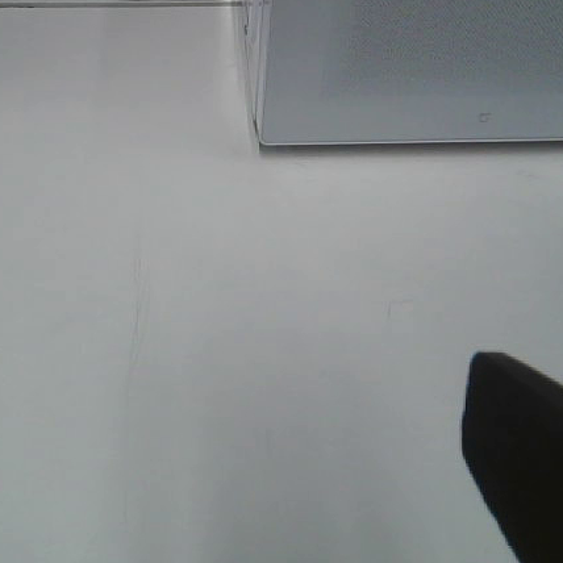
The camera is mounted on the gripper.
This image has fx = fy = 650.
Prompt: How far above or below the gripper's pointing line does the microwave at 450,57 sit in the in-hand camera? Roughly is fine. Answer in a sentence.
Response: The microwave at 450,57 is 4 centimeters up.

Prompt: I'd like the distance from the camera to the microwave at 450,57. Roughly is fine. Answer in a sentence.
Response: It's about 47 centimeters away.

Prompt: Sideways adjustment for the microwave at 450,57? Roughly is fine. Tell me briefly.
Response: 18 centimeters right or so.

